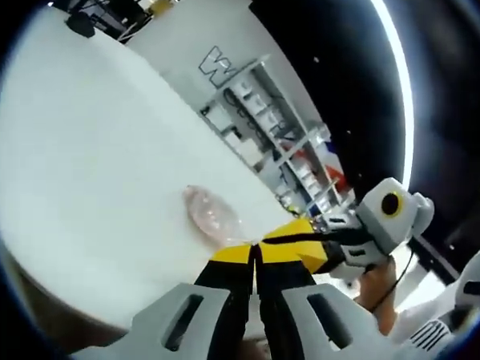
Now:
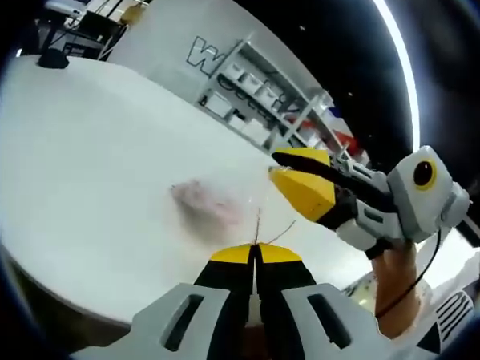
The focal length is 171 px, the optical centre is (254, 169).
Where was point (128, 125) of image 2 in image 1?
[139, 118]
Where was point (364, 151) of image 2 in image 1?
[351, 189]
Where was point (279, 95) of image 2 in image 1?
[279, 120]
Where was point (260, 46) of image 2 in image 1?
[272, 69]
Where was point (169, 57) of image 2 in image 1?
[183, 59]
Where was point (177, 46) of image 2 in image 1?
[194, 50]
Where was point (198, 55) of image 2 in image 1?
[211, 65]
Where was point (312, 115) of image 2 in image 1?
[308, 147]
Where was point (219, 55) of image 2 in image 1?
[231, 70]
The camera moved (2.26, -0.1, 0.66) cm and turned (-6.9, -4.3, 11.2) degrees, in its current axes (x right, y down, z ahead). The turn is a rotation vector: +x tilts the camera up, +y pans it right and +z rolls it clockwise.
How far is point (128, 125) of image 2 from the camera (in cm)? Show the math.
In image 1: (139, 118)
Lens distortion: too large to triangulate
Estimated depth ≈ 21.0 cm
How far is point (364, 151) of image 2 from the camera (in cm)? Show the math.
In image 1: (351, 189)
Lens distortion: too large to triangulate
Estimated depth ≈ 433.9 cm
